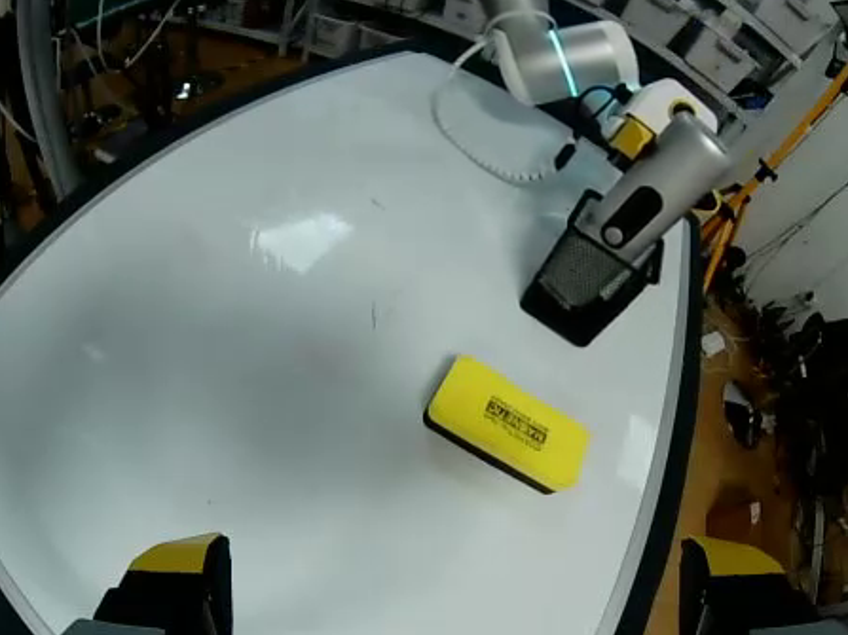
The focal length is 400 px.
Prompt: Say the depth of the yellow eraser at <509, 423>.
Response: 26.7cm

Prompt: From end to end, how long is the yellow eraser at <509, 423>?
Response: 11.7cm

